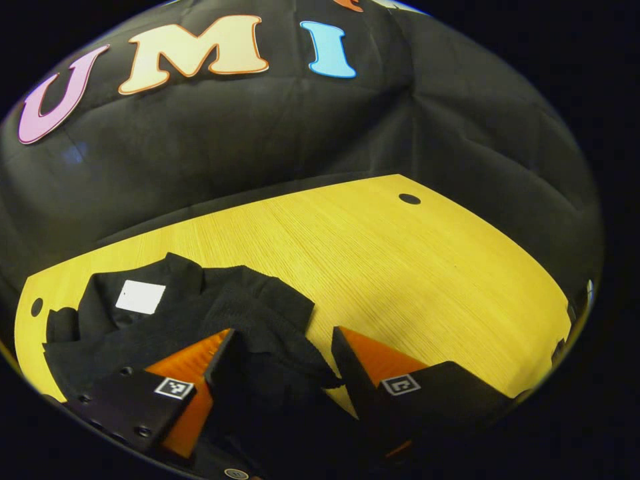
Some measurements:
- Guess how far the black garment at pixel (177, 320) is from the lens. Use cm. Tell me briefly.
- The black garment at pixel (177, 320) sits about 15.5 cm away.
- Going by depth from the camera, is the point at (383, 183) the nearer one relative to the point at (242, 336)?
- no
- Check whether the distance from the camera to the point at (265, 181) is below 100 cm.
- yes
- i need the depth for the point at (435, 220)
Use cm. Tell me briefly.
- Around 33.2 cm.
